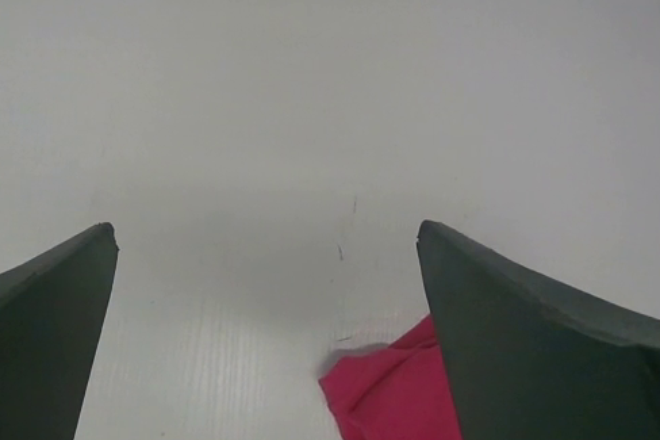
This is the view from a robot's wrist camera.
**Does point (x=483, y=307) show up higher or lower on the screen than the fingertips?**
lower

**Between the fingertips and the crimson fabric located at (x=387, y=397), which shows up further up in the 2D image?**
the fingertips

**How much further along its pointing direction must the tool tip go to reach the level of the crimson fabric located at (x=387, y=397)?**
approximately 1.4 inches

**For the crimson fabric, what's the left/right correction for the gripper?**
right: 3.3 inches

